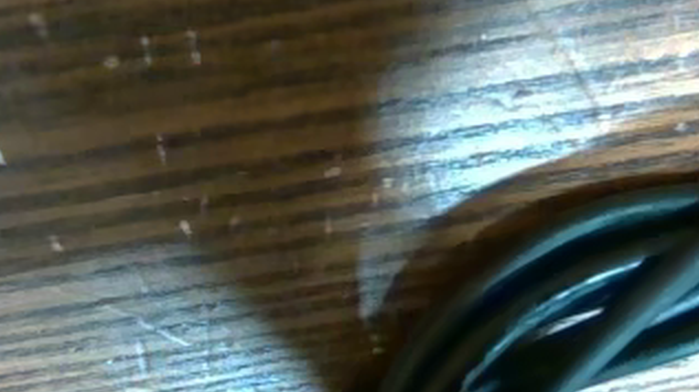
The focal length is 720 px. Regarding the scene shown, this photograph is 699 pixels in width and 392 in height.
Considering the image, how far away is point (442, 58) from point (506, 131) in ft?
0.037

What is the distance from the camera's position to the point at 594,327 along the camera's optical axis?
83 mm

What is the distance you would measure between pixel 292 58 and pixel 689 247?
1.94 inches

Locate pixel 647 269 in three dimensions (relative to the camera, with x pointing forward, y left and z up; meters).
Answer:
(0.081, -0.035, -0.009)

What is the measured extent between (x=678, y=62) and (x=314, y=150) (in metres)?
0.039

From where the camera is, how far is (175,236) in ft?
0.263

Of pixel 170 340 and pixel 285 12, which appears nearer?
pixel 285 12

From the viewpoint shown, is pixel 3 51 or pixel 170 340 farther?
pixel 170 340

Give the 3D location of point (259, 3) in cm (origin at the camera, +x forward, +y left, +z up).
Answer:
(6.6, 0.8, 1.8)

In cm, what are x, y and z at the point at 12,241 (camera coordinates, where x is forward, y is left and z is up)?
(7.9, 3.5, -0.5)

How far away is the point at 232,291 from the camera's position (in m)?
0.085

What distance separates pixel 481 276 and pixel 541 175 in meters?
0.014

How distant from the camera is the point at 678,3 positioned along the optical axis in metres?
0.068

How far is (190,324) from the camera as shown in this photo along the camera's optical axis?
0.287 feet

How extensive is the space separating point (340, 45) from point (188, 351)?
0.044m

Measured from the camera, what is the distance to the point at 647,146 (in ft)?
0.253

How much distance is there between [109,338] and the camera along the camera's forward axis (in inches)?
3.45

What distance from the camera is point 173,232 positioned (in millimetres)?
80

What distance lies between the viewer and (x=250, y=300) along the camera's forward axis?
0.282 ft
